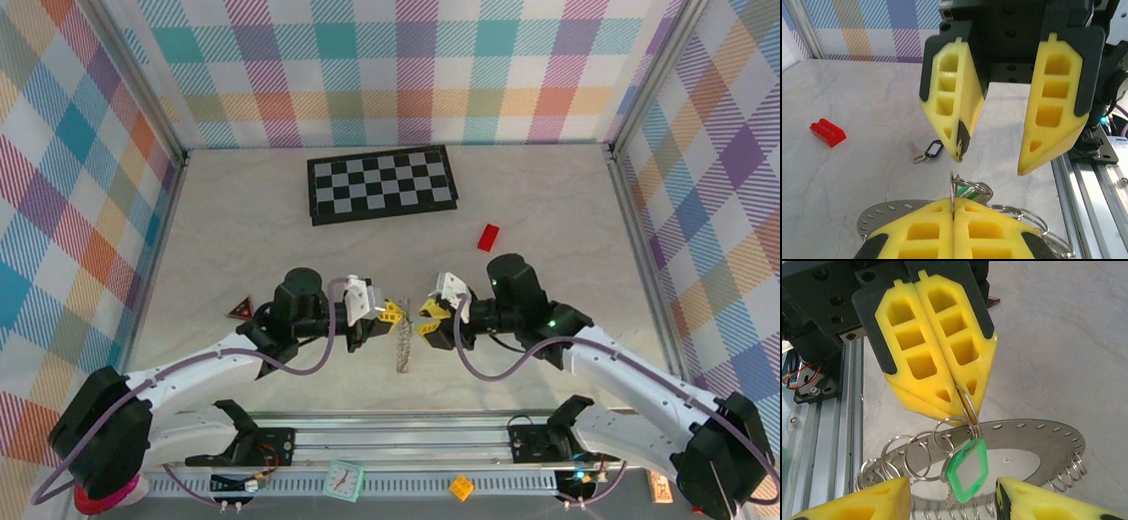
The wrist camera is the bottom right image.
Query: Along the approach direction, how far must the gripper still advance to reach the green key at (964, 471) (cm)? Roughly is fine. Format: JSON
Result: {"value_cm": 2}
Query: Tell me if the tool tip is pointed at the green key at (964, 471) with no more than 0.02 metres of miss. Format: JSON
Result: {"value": true}
